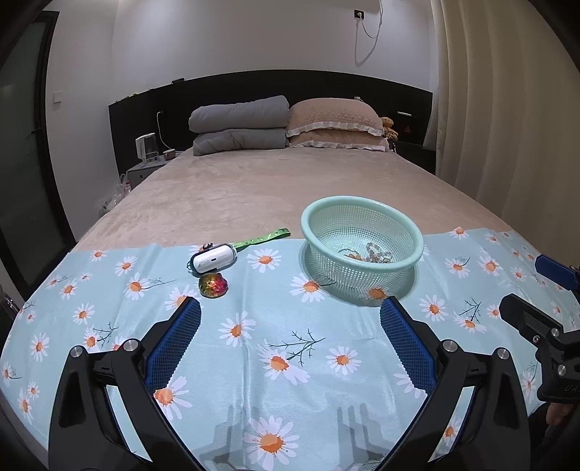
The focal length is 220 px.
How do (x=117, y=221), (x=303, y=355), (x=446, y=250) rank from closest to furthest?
(x=303, y=355)
(x=446, y=250)
(x=117, y=221)

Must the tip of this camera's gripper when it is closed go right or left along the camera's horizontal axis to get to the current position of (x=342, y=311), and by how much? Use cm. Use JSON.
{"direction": "right", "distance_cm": 7.4}

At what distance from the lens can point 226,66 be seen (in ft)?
4.48

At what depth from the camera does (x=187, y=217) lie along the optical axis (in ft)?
1.78

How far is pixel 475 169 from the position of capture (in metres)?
1.08

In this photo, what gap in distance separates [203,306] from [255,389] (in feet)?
0.50

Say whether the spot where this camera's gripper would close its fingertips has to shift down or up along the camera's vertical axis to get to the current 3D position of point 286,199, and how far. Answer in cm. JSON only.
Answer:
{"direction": "up", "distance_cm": 13.6}

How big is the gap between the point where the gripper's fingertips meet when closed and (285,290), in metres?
0.21

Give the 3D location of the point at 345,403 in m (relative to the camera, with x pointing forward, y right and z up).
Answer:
(0.184, 0.060, -0.180)

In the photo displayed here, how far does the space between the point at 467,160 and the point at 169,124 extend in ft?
7.62

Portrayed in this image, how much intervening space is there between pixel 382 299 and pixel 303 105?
143.1cm

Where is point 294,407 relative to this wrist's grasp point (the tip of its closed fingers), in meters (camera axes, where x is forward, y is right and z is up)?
(0.052, 0.005, -0.145)

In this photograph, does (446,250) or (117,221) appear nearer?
(446,250)

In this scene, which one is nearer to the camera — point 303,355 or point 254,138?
point 303,355

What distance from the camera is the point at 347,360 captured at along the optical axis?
0.23m

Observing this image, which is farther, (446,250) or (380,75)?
(380,75)

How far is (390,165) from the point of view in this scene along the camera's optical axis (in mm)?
1003

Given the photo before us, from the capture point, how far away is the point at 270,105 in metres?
1.22

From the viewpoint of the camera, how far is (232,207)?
1.887 ft

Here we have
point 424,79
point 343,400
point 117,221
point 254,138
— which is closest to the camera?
point 343,400

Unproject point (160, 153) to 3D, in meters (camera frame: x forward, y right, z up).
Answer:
(1.573, -1.092, 0.696)

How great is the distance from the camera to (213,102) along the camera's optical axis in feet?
4.82

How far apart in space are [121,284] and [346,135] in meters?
1.44

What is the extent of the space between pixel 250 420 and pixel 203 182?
0.79 meters

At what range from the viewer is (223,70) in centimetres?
137.7

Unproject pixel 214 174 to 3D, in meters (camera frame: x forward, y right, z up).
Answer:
(0.858, -0.308, 0.250)

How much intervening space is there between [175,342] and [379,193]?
70.3 centimetres
